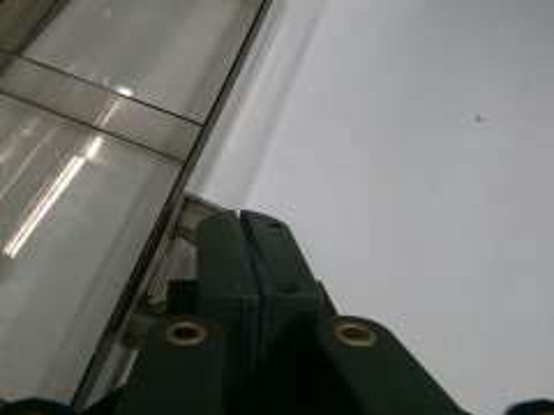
Of the spot at 453,250 and the spot at 453,77, the lower depth value goes to the spot at 453,250.
The camera sees the spot at 541,222 at a depth of 15.2 centimeters.
As the crow flies, the spot at 315,197 to the spot at 453,250 is 3.9 centimeters.
The distance from the camera to the spot at 315,197 is 14.0 centimeters.
The spot at 400,47 has a depth from the camera of 17.6 centimeters.
The camera sees the spot at 17,21 at a depth of 14.7 centimeters.
